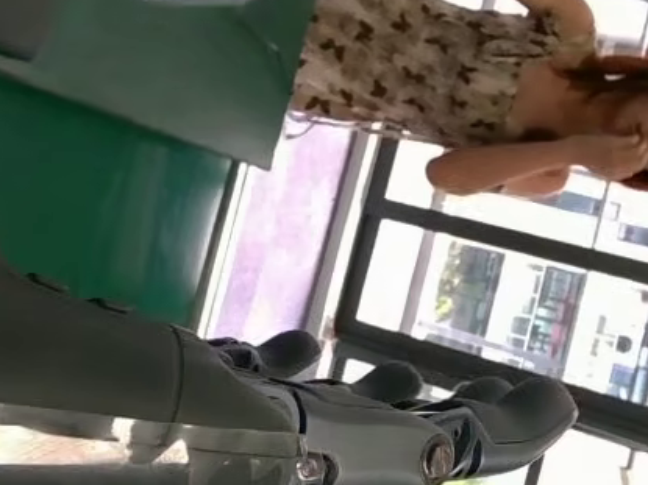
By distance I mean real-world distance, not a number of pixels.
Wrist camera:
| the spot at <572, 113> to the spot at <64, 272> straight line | 0.82 metres |
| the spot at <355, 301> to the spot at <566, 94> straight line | 1.60 metres |
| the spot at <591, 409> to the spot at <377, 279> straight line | 0.88 metres |
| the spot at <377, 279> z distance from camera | 2.54 metres |
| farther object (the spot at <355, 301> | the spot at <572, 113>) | the spot at <355, 301> |
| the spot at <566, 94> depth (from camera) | 1.05 metres |
